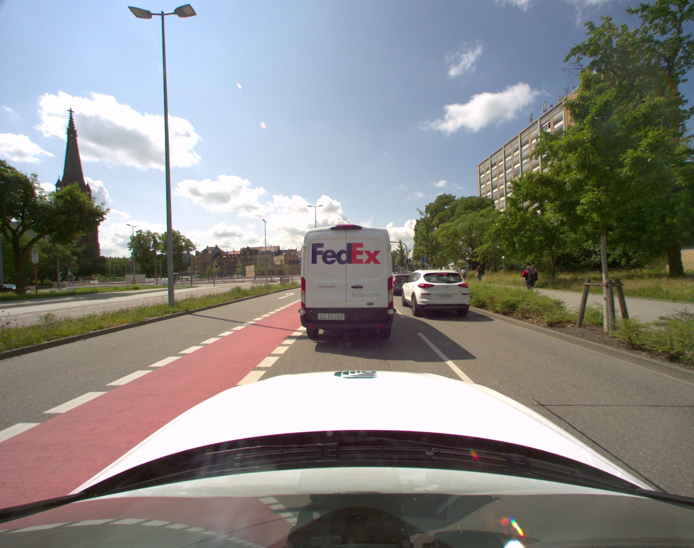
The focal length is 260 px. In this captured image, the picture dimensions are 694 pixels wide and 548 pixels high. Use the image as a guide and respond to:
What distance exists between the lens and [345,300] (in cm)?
532

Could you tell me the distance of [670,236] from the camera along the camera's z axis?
1236cm

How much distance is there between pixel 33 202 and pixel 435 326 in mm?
32256

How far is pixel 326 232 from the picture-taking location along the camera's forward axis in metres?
5.46

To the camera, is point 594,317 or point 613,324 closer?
point 613,324

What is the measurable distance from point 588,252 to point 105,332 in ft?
108

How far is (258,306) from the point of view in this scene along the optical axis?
39.6 ft

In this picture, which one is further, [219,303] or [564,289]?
[564,289]

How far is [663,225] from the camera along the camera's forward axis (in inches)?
550

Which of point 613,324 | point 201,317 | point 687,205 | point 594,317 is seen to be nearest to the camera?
point 613,324

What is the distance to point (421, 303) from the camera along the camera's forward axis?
8.65 meters

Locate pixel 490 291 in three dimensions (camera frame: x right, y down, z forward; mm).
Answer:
(5395, 748, 10125)

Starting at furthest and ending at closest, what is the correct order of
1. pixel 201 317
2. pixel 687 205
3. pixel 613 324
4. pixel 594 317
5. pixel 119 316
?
pixel 687 205 → pixel 201 317 → pixel 119 316 → pixel 594 317 → pixel 613 324

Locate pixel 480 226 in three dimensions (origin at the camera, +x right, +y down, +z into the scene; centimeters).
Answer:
(1399, -493, 2817)

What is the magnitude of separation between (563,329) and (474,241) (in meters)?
28.4

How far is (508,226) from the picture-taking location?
17768mm

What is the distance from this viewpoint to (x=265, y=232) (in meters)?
53.3

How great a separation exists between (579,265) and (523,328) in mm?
26167

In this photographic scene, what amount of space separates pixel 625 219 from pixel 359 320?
16.7 m

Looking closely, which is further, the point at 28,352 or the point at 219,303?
the point at 219,303

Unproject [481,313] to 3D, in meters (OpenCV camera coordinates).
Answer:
(4.77, 1.49, 9.56)

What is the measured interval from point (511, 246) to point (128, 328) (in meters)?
20.3

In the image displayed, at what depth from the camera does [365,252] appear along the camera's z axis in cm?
541
